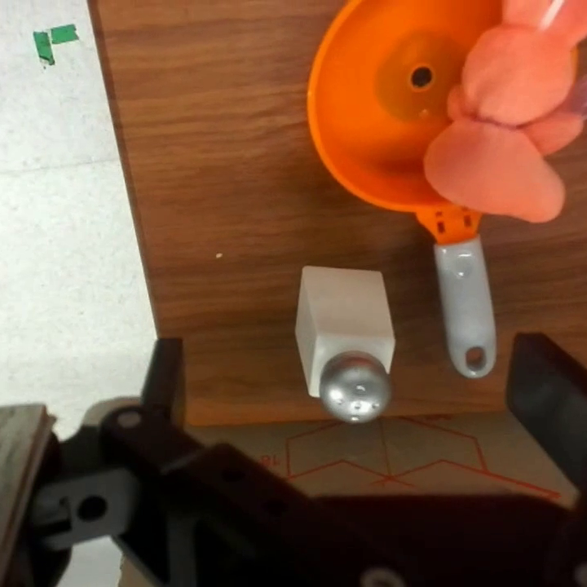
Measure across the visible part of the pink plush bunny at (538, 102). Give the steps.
Physical size ≈ 4.1 cm
Opposite edges: (461, 81), (585, 116)
Apparent size = √((585 − 461)² + (116 − 81)²) = 129 px
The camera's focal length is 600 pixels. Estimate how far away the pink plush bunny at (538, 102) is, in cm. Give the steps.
Depth = focal length × physical size / apparent size = 600 × 4.1 / 129 = 19.1 cm
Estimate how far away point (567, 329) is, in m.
0.278
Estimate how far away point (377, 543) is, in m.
0.076
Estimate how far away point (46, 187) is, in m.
1.038
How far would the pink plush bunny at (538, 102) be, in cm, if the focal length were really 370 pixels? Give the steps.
Depth = focal length × physical size / apparent size = 370 × 4.1 / 129 = 11.8 cm
